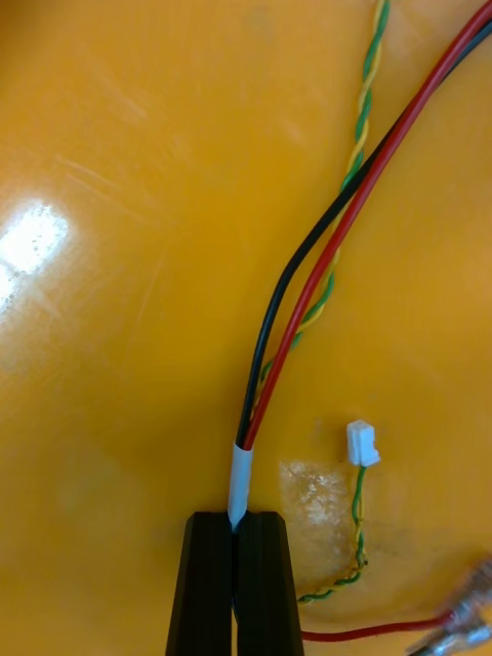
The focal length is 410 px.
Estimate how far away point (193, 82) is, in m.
0.066
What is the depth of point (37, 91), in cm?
6.7
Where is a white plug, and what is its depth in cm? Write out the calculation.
Location: (360, 442)
Edges: (356, 422), (366, 467)
Span in the image = √((366 − 356)² + (467 − 422)²) = 46 px
Real span ≈ 1.0 cm
Distance from the camera = focal length × real span ÷ span in the image = 410 × 1.0 ÷ 46 = 8.9 cm
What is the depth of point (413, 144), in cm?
6.9
